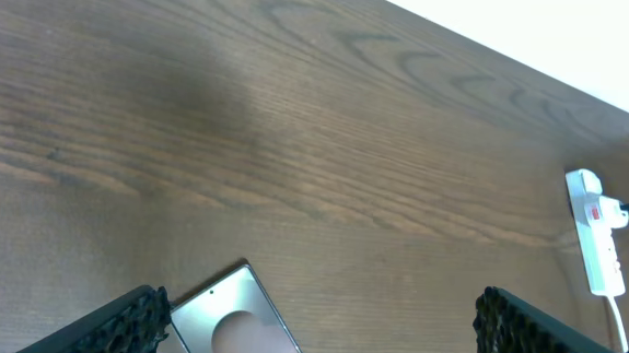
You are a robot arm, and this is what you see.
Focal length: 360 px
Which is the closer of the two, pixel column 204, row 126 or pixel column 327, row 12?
pixel column 204, row 126
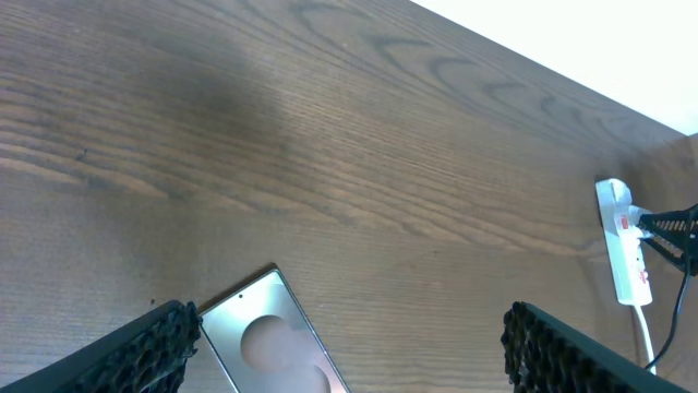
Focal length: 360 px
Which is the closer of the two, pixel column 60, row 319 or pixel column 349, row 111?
pixel column 60, row 319
